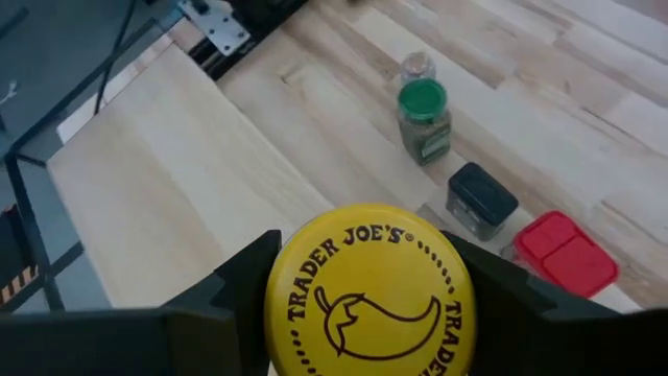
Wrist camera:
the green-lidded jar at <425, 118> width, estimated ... 0.05 meters
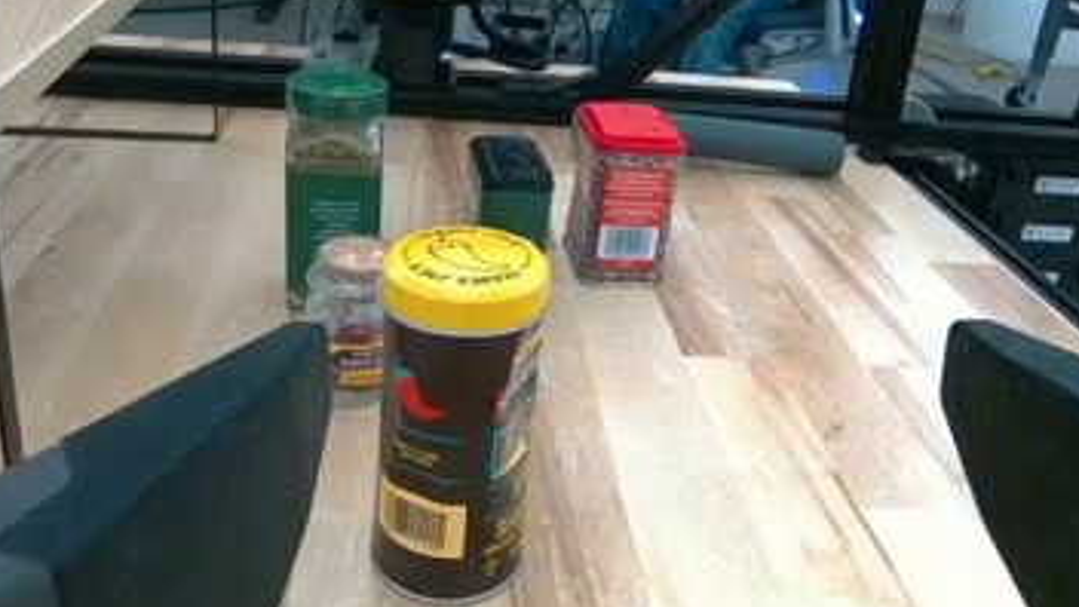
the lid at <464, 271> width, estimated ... 0.05 meters
